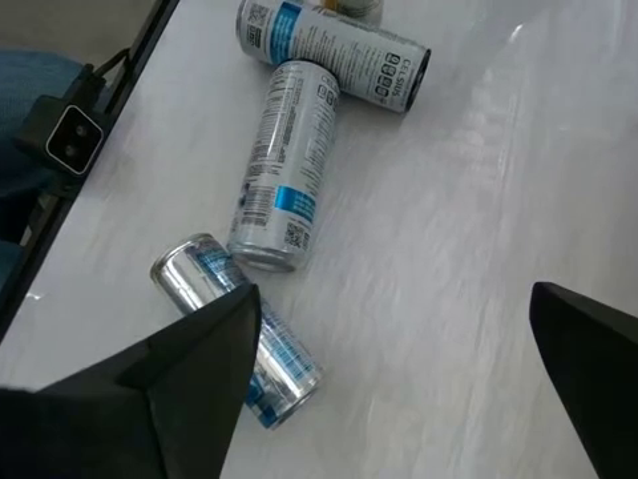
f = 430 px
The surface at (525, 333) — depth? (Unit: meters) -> 0.322 m
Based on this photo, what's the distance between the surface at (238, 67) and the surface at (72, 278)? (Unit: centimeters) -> 22.9 cm
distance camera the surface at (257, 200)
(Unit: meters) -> 0.311 m
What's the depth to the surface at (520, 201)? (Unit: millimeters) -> 352 mm
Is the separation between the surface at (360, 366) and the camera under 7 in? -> nope
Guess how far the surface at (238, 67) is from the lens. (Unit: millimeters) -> 402 mm
